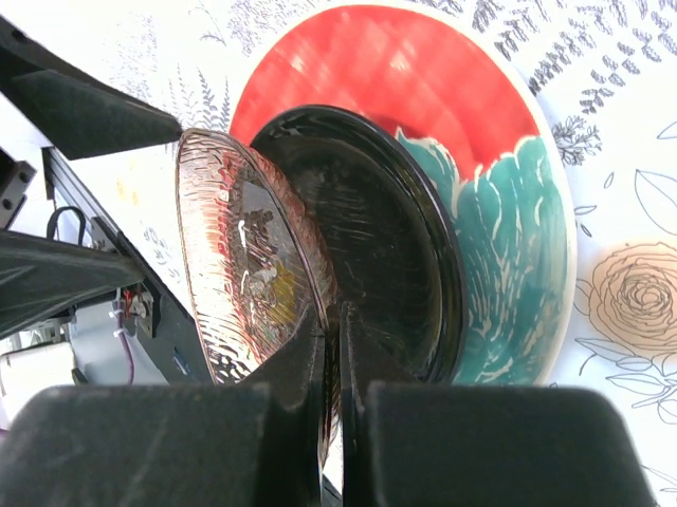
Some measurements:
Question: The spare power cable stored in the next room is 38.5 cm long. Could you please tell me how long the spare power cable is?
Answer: The spare power cable is 38.5 cm long.

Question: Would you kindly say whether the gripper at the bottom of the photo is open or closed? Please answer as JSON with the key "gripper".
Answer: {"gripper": "closed"}

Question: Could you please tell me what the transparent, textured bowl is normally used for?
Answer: It is normally used for holding or serving food.

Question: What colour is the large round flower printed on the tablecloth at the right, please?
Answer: Pale orange

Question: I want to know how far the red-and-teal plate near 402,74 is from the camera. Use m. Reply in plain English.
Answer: That's 0.173 metres.

